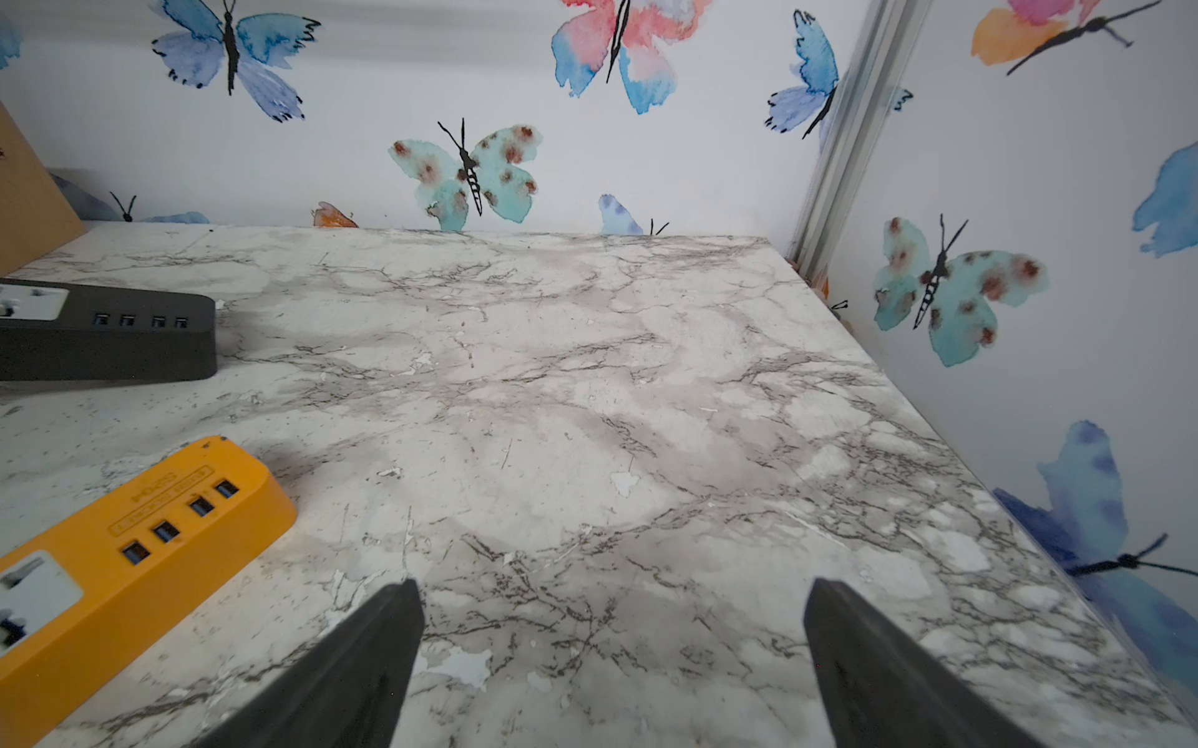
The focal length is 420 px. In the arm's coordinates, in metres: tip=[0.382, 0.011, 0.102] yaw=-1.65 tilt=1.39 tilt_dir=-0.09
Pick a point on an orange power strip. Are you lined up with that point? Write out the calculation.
Orange power strip: pixel (110, 578)
Spot straight below the gripper: (583, 742)
Offset right in the picture ≈ -0.173 m
Offset up in the picture ≈ 0.031 m
Picture right, in the arm's axes = (cos(yaw), sin(yaw)) = (cos(-1.65), sin(-1.65)) = (-0.079, -0.997)
Picture up, in the arm's axes = (-sin(yaw), cos(yaw)) = (0.997, -0.079)
Move = offset right × picture right + offset up × picture up = -0.173 × (-0.079, -0.997) + 0.031 × (0.997, -0.079) = (0.045, 0.170) m
New position = tip + move = (0.382, 0.011) + (0.045, 0.170) = (0.427, 0.181) m
Length of the move = √(0.045² + 0.170²) = 0.176 m
Lined up (within 0.02 m)? 0.176 ≥ 0.02, so no
